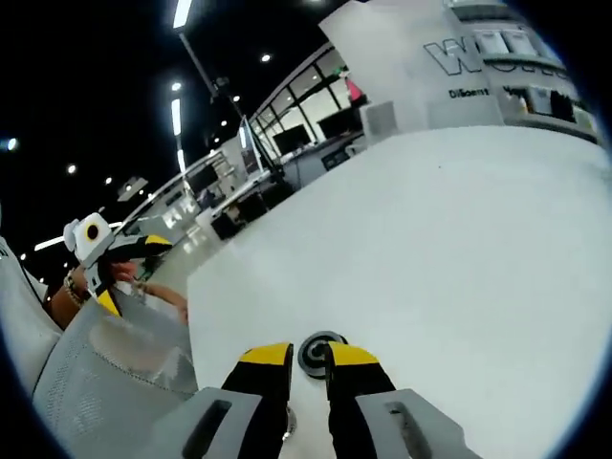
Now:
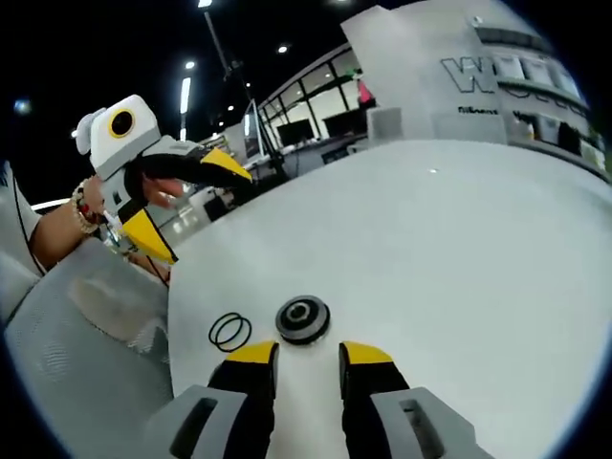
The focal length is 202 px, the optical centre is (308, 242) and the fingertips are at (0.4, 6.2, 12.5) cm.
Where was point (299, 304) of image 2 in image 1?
[318, 342]
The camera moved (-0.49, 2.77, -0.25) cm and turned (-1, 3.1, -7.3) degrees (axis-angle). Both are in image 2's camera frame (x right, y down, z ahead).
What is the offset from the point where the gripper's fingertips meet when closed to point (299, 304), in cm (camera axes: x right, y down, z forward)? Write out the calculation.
Same point in image 1: (318, 342)
Lens distortion: too large to triangulate
Depth ≈ 15.5 cm
Right of the camera = (x - centre x) × depth / focal length = (299 - 308) × 15.5 / 202 = -0.7 cm
Down from the camera = (y - centre y) × depth / focal length = (304 - 242) × 15.5 / 202 = 4.8 cm
Offset = (right, down, depth) - fingertips = (-0.7, 4.8, 15.5) - (0.4, 6.2, 12.5) = (-1.1, -1.4, 3.0) cm
If I closed now, would that point be between the fingertips? no
